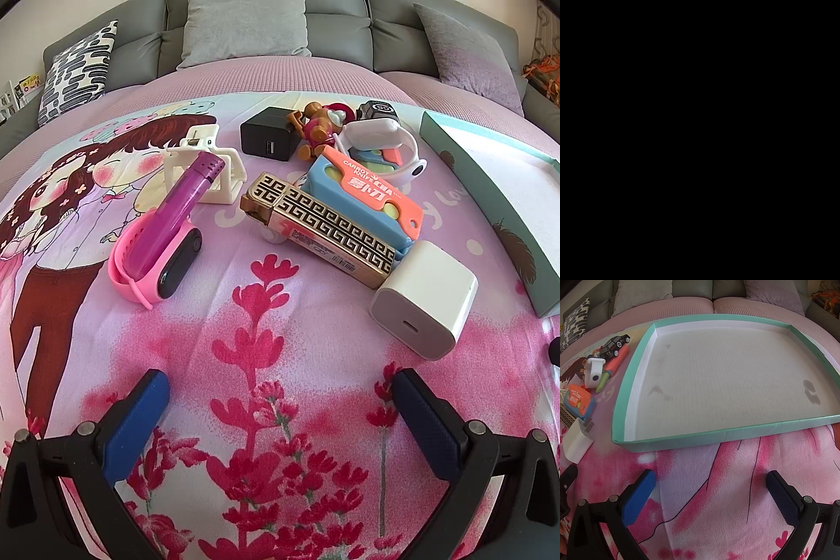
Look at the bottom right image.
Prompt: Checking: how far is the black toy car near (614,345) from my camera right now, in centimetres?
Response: Maybe 16.1 cm.

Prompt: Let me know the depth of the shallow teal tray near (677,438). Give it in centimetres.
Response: It's roughly 8.7 cm from the lens.

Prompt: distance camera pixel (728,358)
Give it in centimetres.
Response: 15.8 cm, roughly.

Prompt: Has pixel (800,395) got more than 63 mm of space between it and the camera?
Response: Yes

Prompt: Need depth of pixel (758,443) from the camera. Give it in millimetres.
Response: 108 mm from the camera.

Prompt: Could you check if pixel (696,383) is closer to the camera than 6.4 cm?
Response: No

